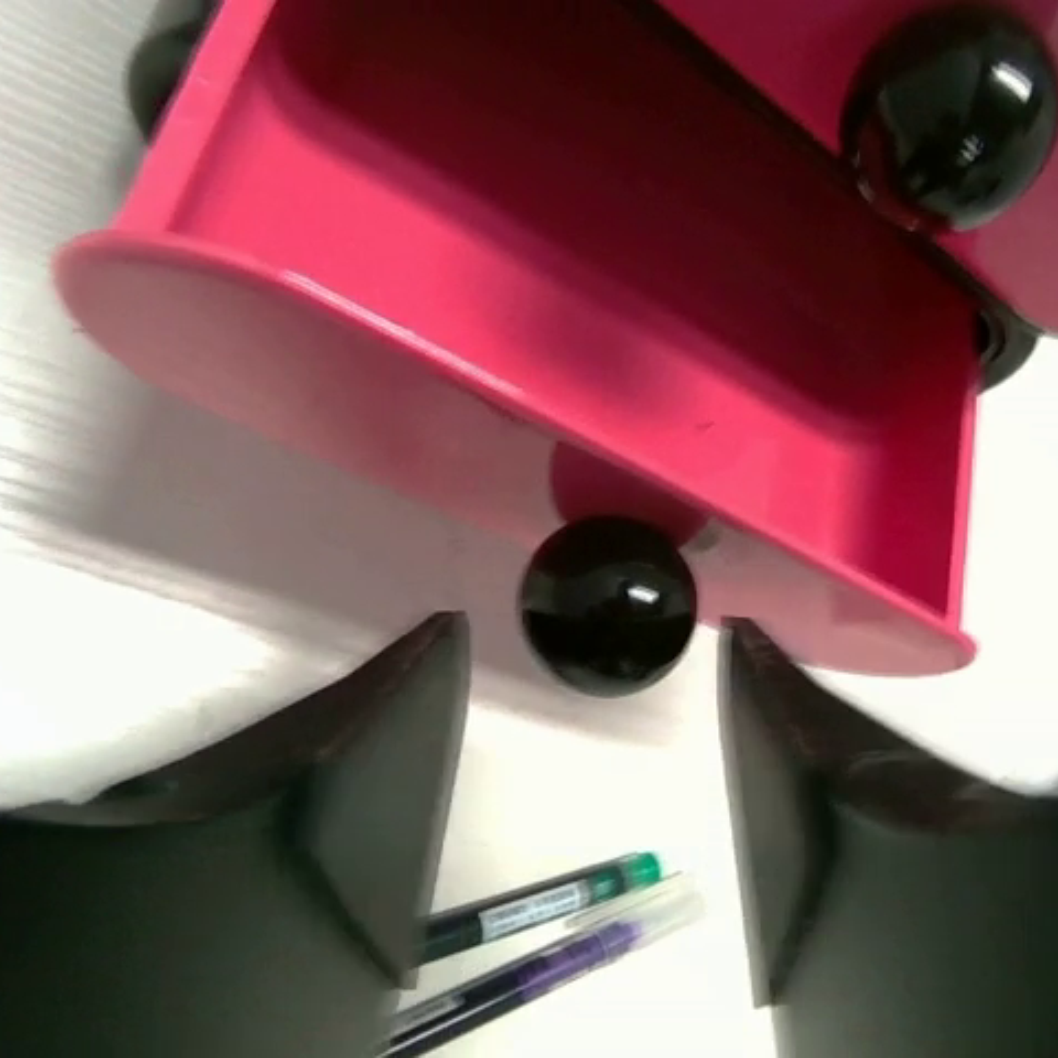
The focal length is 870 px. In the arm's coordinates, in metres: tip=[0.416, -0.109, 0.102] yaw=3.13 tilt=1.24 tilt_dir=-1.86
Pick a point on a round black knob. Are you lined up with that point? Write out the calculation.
Round black knob: pixel (607, 602)
Spot straight below the gripper: (589, 634)
Gap right in the image ≈ -0.006 m, after correcting for the viewing angle (in raw pixels, the point is right of the landing spot)
Gap up in the image ≈ 0.003 m
Image right, in the arm's axes = (cos(yaw), sin(yaw)) = (cos(3.13), sin(3.13)) = (-1.000, 0.012)
Image up, in the arm's axes = (-sin(yaw), cos(yaw)) = (-0.012, -1.000)
Move = gap right × image right + gap up × image up = -0.006 × (-1.000, 0.012) + 0.003 × (-0.012, -1.000) = (0.006, -0.003) m
Target = tip + move = (0.416, -0.109) + (0.006, -0.003) = (0.422, -0.112) m
Distance to move = √(0.006² + (-0.003)²) = 0.007 m
Lined up (within 0.02 m)? 0.007 < 0.02, so yes
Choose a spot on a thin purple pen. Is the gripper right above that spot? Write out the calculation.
Thin purple pen: pixel (514, 988)
Spot straight below the gripper: (589, 634)
Gap right in the image ≈ 0.043 m, after correcting for the viewing angle (in raw pixels, the point is left of the landing spot)
Gap up in the image ≈ -0.078 m
Image right, in the arm's axes = (cos(yaw), sin(yaw)) = (cos(3.13), sin(3.13)) = (-1.000, 0.012)
Image up, in the arm's axes = (-sin(yaw), cos(yaw)) = (-0.012, -1.000)
Move = gap right × image right + gap up × image up = 0.043 × (-1.000, 0.012) + (-0.078) × (-0.012, -1.000) = (-0.042, 0.079) m
Target = tip + move = (0.416, -0.109) + (-0.042, 0.079) = (0.374, -0.030) m
Distance to move = √((-0.042)² + 0.079²) = 0.089 m
Lined up (within 0.02 m)? 0.089 ≥ 0.02, so no
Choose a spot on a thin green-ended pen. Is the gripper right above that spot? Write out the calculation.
Thin green-ended pen: pixel (549, 900)
Spot straight below the gripper: (589, 634)
Gap right in the image ≈ 0.050 m, after correcting for the viewing angle (in raw pixels, the point is left of the landing spot)
Gap up in the image ≈ -0.056 m
Image right, in the arm's axes = (cos(yaw), sin(yaw)) = (cos(3.13), sin(3.13)) = (-1.000, 0.012)
Image up, in the arm's axes = (-sin(yaw), cos(yaw)) = (-0.012, -1.000)
Move = gap right × image right + gap up × image up = 0.050 × (-1.000, 0.012) + (-0.056) × (-0.012, -1.000) = (-0.049, 0.057) m
Target = tip + move = (0.416, -0.109) + (-0.049, 0.057) = (0.367, -0.052) m
Distance to move = √((-0.049)² + 0.057²) = 0.075 m
Lined up (within 0.02 m)? 0.075 ≥ 0.02, so no
